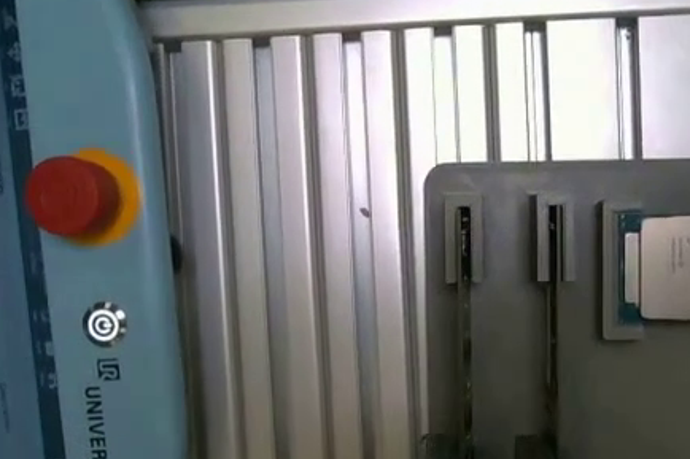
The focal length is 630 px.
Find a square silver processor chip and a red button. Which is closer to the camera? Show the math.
Square silver processor chip: at (687, 272), depth: about 25.4 cm
Red button: at (73, 199), depth: about 21.9 cm
Depths: 21.9 < 25.4
Closer: red button
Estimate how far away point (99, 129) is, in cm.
23.6
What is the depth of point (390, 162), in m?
0.277
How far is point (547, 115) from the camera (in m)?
0.274
